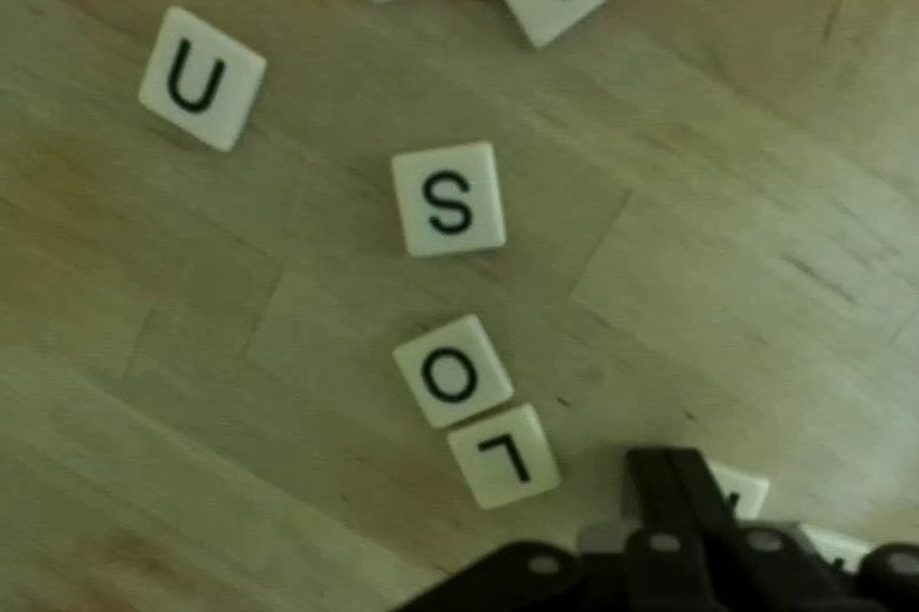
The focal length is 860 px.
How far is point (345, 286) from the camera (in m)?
0.170
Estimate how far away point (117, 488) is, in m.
0.196
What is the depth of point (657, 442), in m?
0.173
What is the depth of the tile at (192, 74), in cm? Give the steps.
Real size ≈ 2.0 cm
Opposite edges: (152, 52), (250, 107)
Apparent size = √((250 − 152)² + (107 − 52)²) = 112 px
Depth = focal length × real size / apparent size = 860 × 2.0 / 112 = 15.4 cm
